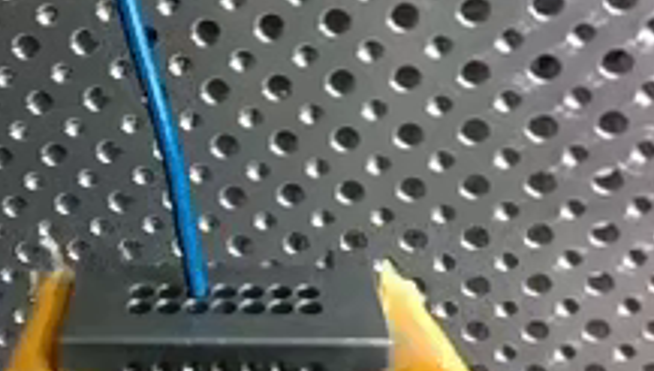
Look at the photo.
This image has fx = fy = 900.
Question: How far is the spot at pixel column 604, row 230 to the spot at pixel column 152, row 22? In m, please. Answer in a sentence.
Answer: The Euclidean distance from the spot at pixel column 604, row 230 to the spot at pixel column 152, row 22 measures 0.165 m.

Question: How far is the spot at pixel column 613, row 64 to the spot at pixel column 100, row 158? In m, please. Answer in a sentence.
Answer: The Euclidean distance from the spot at pixel column 613, row 64 to the spot at pixel column 100, row 158 measures 0.166 m.

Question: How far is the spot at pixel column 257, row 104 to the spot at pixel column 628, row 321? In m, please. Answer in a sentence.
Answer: The Euclidean distance from the spot at pixel column 257, row 104 to the spot at pixel column 628, row 321 measures 0.151 m.

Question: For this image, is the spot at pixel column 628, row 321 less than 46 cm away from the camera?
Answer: yes

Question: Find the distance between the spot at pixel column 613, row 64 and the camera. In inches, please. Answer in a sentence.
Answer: The z-distance from the camera to the spot at pixel column 613, row 64 is 11.3 in.

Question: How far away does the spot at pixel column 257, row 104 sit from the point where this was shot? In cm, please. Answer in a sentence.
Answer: The range from the camera to the spot at pixel column 257, row 104 is 29.3 cm.

